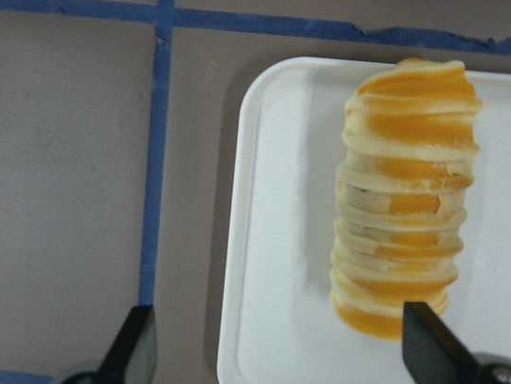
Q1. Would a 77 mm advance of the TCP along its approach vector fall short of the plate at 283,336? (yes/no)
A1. yes

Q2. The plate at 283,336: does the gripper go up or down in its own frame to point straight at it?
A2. down

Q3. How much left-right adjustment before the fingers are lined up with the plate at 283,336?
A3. right by 0.011 m

